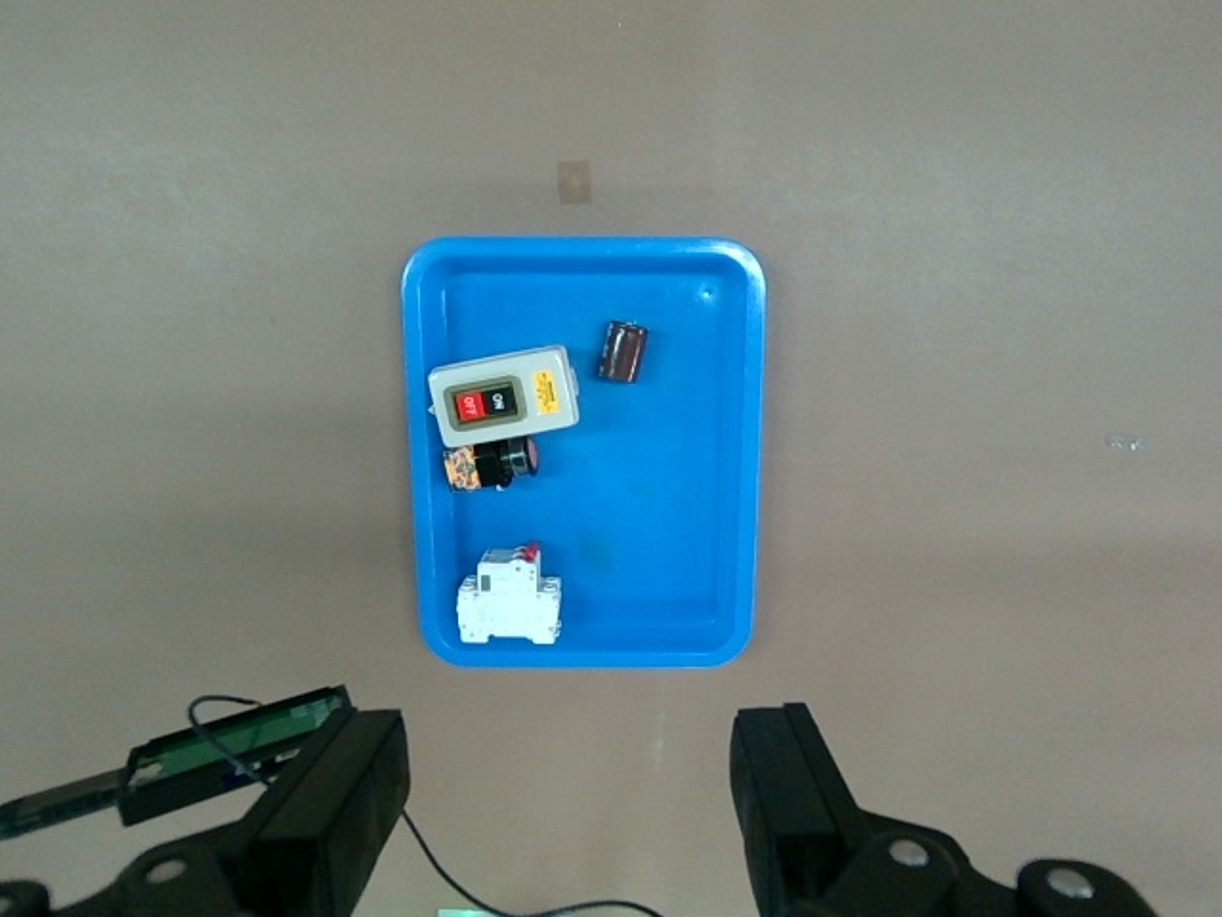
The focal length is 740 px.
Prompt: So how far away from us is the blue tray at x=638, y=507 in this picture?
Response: Roughly 59.6 centimeters from the viewpoint.

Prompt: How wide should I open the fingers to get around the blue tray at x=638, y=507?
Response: My estimate is 26.1 centimeters.

